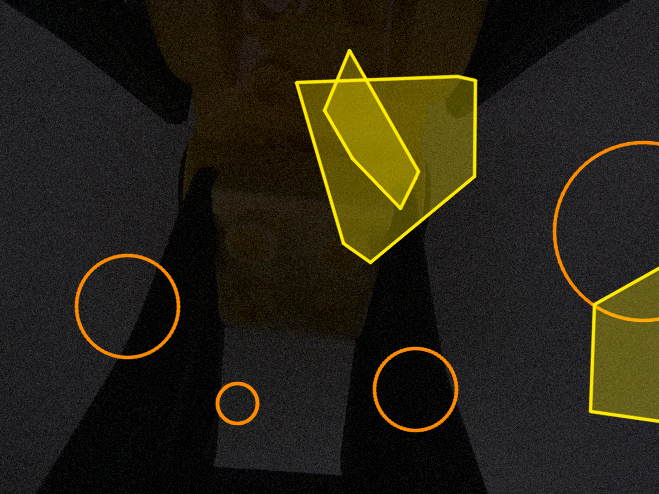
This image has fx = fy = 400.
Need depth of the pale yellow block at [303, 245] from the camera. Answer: Estimated at 7.5 cm.
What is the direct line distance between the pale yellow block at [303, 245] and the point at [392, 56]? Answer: 4.0 cm
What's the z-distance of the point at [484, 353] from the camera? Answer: I'd estimate 17.2 cm.
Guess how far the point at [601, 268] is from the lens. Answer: It's roughly 13.9 cm from the lens.
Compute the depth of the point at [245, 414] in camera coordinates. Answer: That's 21.2 cm.
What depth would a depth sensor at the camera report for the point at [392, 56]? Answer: Depth: 7.7 cm.
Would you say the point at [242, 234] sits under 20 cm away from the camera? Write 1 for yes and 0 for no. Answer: 1
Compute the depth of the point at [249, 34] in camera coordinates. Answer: It's 7.7 cm away.
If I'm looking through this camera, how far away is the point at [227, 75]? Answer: 7.7 cm, roughly.
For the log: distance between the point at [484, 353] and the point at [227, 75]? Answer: approx 15.2 cm
